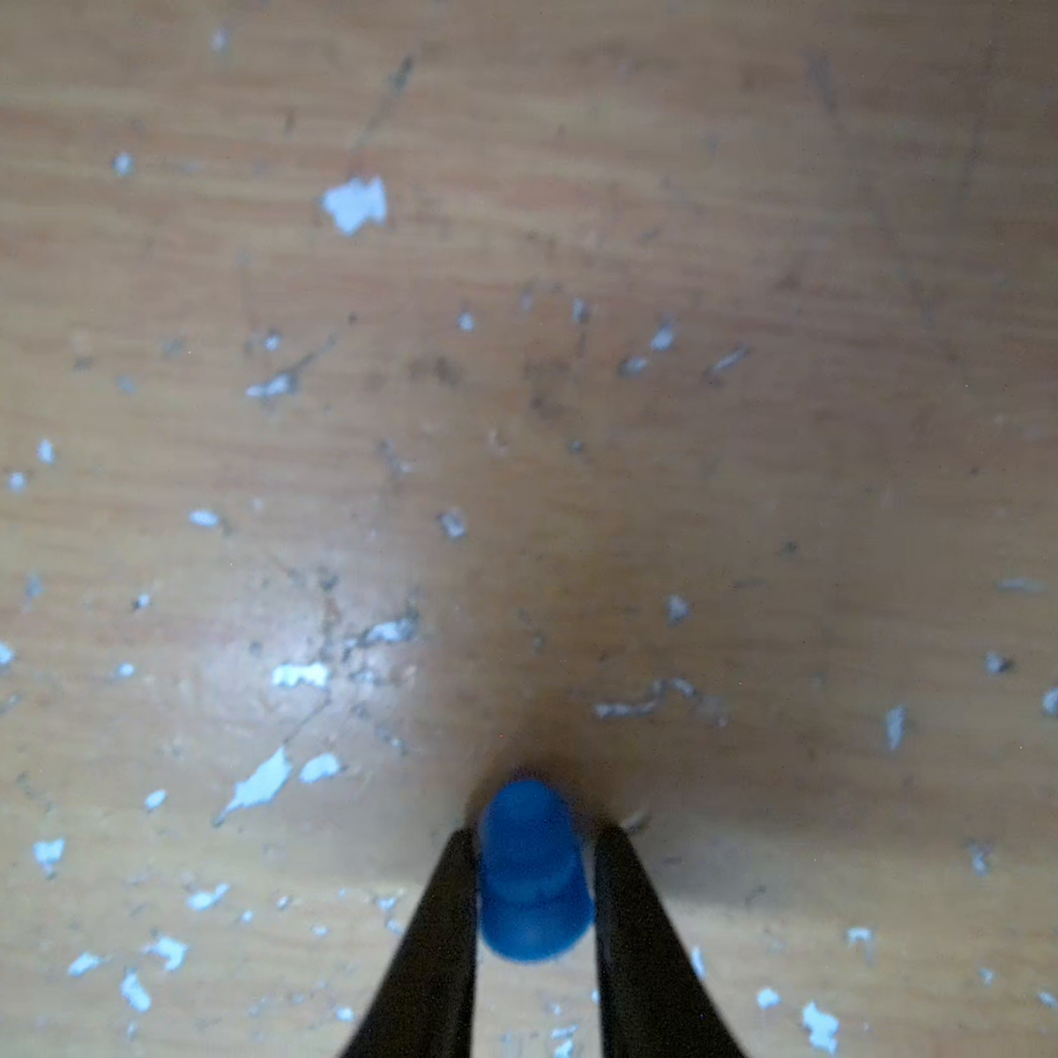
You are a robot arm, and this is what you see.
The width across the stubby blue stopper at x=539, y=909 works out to 0.015 m.
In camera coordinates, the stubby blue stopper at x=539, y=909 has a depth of 0.082 m.
